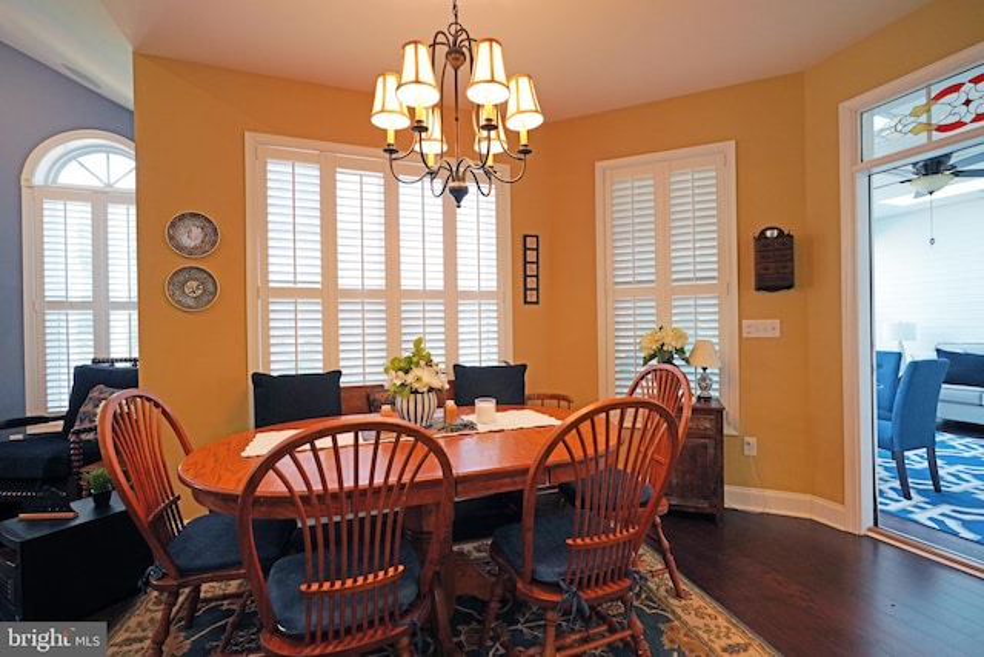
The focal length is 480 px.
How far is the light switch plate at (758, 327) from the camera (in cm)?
322.1
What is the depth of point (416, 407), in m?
2.129
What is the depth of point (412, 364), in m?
2.135
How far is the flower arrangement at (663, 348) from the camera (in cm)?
318.0
